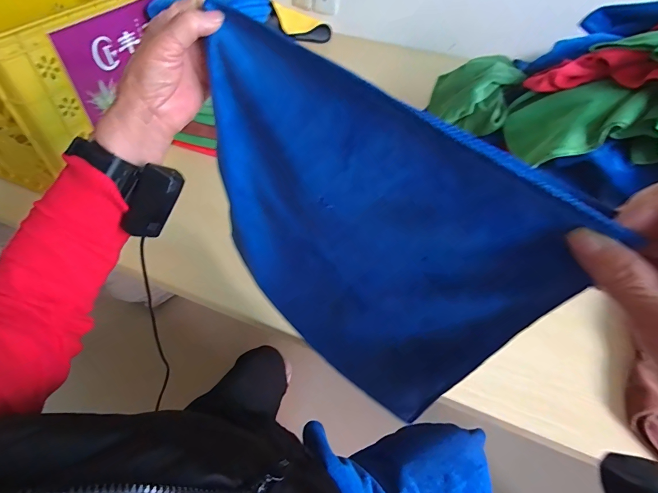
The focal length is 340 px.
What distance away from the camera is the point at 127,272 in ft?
3.945

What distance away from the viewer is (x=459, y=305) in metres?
0.252

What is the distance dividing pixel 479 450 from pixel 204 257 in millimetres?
590

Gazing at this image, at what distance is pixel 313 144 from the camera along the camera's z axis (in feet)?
0.911

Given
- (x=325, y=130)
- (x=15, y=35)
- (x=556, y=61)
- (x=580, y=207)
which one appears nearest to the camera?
(x=580, y=207)

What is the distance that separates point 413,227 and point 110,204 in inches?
10.56

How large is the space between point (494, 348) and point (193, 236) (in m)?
0.540

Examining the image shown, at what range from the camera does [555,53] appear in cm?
75.8

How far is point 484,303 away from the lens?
0.791 feet

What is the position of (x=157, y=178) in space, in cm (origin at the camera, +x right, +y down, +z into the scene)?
(-15.2, -6.0, 29.2)

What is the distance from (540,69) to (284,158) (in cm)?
73.9

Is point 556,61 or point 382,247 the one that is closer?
point 382,247

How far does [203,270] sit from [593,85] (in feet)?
2.705

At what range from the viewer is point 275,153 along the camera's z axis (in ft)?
1.007

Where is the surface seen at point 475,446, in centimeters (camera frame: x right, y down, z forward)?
(24.3, 33.5, 57.4)

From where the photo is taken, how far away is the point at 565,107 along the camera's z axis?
0.679 meters

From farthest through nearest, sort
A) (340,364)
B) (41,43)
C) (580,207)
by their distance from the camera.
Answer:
(41,43) > (340,364) > (580,207)

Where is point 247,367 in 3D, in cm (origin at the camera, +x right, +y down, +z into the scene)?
(-18.3, 26.9, 73.6)

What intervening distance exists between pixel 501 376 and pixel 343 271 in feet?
1.080

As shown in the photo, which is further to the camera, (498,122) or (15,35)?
(498,122)

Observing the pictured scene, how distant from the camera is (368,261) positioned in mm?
294

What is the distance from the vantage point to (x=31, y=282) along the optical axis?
0.290m
